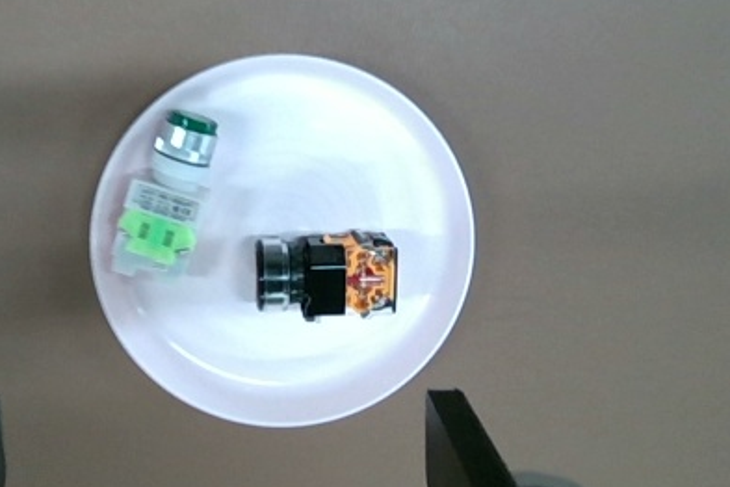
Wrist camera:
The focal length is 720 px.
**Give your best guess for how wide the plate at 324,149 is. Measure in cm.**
18.6

